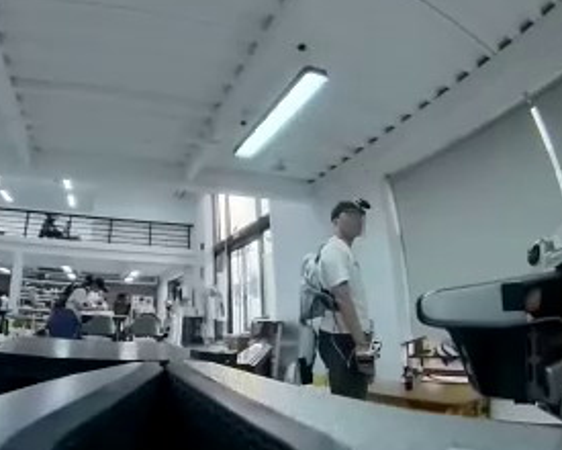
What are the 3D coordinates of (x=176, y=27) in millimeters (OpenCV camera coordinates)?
(-625, -1356, 1781)

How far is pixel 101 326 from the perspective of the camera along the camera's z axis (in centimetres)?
361.2

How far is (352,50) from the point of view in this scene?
7.625 ft

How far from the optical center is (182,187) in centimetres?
371.5

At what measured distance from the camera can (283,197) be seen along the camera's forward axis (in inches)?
175.10

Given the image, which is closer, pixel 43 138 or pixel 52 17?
pixel 52 17

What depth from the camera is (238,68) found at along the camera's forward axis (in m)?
2.31

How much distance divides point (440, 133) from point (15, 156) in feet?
15.66

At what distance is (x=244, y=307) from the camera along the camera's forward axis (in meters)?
5.48

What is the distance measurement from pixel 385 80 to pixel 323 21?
0.98 metres

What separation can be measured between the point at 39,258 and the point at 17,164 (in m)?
2.16

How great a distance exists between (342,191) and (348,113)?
1304 millimetres

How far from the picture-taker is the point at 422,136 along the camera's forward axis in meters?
3.32

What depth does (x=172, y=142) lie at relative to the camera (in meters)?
3.17

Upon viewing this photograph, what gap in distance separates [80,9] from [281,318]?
4.76 meters

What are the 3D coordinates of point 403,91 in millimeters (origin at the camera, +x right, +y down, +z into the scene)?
(1233, -1237, 2933)

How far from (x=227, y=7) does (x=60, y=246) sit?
14.171 ft

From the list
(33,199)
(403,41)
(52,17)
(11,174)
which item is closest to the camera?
(52,17)

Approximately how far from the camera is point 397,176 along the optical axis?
12.919 ft

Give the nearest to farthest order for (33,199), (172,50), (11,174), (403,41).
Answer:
(172,50) → (403,41) → (11,174) → (33,199)

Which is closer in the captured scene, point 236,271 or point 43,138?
point 43,138

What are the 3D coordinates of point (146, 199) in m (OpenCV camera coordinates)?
(-2.196, -0.415, 4.752)

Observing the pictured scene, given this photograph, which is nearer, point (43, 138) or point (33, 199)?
point (43, 138)
